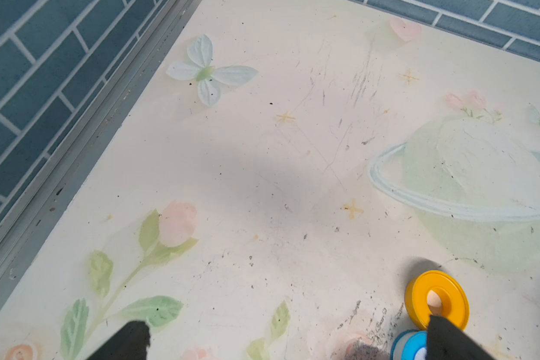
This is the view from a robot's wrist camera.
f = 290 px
Prompt: Which way must you shift to be aligned with the blue roll: left or right?
Response: Right.

Prompt: What's the camera's distance to the blue roll?
Response: 26 centimetres.

